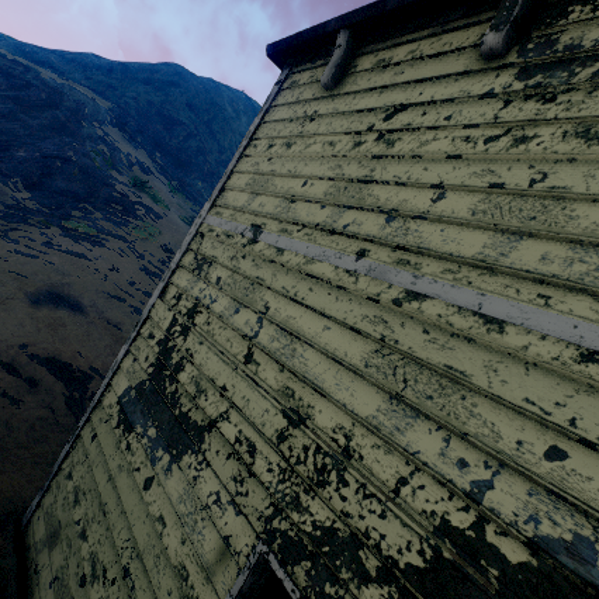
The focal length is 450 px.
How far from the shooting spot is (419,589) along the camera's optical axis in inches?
69.2

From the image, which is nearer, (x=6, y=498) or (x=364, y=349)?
(x=364, y=349)

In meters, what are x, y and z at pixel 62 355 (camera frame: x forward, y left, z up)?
(10.91, 5.67, -1.35)

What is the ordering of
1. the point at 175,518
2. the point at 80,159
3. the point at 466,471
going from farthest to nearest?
the point at 80,159 > the point at 175,518 > the point at 466,471

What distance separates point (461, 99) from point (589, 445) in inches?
89.1

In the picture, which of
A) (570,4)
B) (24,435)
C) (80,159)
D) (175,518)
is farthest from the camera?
(80,159)

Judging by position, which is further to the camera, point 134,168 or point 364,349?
point 134,168

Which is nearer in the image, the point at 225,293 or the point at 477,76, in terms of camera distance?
the point at 477,76

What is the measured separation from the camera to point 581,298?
1846 mm

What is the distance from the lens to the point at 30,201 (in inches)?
783

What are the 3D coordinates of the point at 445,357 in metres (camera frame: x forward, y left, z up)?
(2.17, -0.71, -0.29)

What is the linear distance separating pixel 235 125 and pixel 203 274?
146 ft

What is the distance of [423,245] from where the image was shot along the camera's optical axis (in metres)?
2.59

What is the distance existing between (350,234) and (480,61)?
1.38 metres

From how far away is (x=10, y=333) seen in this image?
10466 mm

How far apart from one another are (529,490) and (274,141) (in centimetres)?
402

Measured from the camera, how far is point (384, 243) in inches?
112

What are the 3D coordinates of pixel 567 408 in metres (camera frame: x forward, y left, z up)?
(1.69, -1.03, -0.42)

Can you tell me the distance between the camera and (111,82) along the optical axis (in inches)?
1572

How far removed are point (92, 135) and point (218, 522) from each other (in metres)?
29.7

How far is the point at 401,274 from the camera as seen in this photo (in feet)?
8.56

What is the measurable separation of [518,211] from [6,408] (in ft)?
32.2

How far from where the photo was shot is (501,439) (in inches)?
71.1
